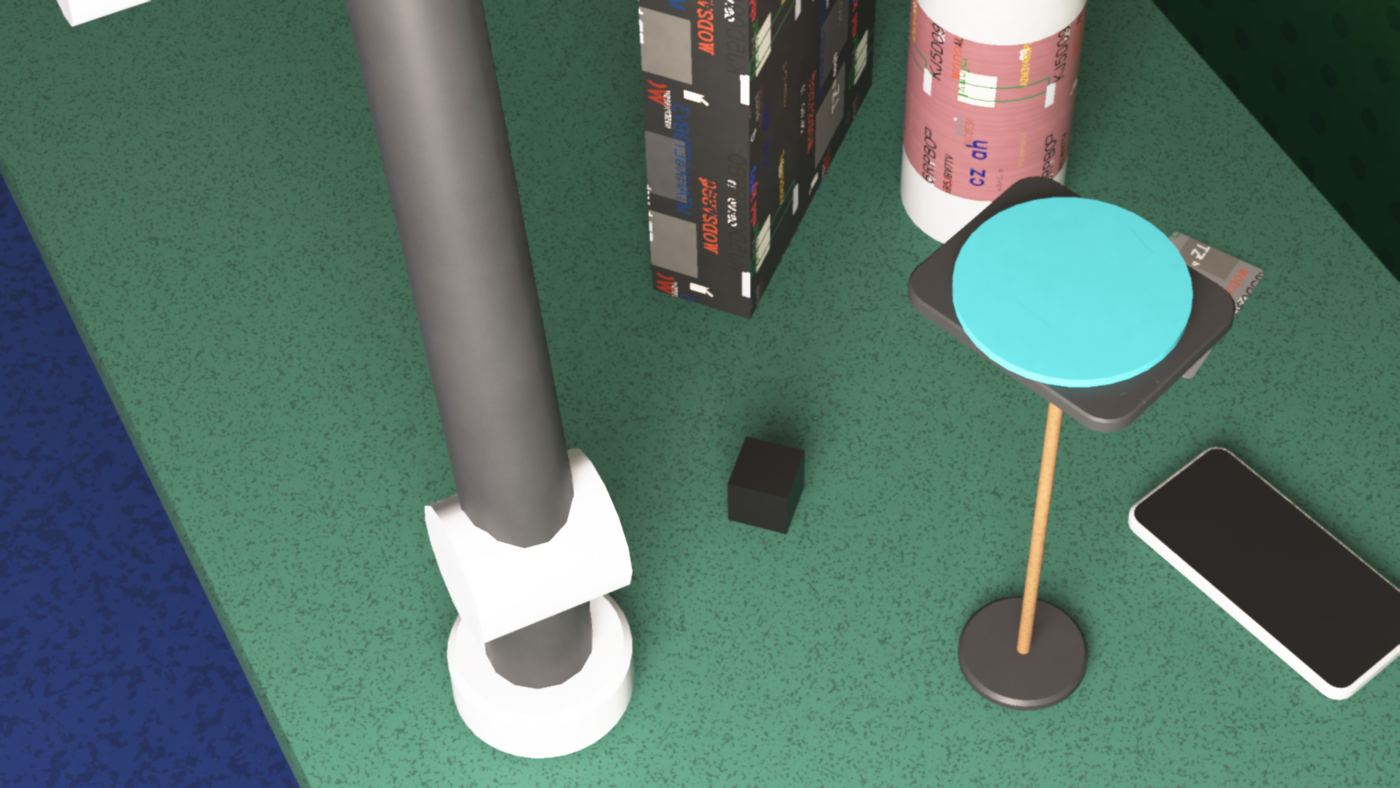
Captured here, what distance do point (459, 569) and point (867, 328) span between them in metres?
0.334

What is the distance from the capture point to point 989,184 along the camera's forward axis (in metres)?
1.453

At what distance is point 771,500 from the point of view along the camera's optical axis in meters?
1.366

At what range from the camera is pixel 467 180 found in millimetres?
1083

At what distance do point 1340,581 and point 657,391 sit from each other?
35.5 centimetres

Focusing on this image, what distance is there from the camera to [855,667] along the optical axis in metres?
1.337

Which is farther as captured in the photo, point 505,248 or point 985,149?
point 985,149

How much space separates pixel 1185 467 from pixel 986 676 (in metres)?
0.161

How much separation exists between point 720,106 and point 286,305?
27.9 cm

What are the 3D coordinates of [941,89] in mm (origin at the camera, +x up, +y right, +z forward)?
(154, 122, 1413)

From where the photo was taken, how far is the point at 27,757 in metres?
2.342

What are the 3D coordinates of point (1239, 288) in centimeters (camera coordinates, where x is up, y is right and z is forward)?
(5.6, 28.4, 147.6)

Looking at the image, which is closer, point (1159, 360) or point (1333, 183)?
point (1159, 360)

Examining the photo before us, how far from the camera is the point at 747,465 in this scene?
4.507 feet

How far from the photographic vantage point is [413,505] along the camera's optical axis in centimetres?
140.0

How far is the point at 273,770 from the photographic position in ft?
7.643

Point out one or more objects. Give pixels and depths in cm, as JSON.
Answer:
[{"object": "coaster", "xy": [1072, 291], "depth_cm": 112.0}]

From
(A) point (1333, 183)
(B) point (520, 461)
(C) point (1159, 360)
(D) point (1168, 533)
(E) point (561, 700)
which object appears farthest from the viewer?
(A) point (1333, 183)
